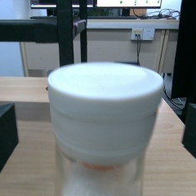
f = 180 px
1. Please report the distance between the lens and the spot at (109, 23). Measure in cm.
125.3cm
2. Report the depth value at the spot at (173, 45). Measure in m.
1.337m
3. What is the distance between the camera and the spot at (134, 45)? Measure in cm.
133.1cm
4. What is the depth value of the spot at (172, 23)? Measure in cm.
125.6cm
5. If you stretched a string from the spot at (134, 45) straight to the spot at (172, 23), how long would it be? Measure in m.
0.285m
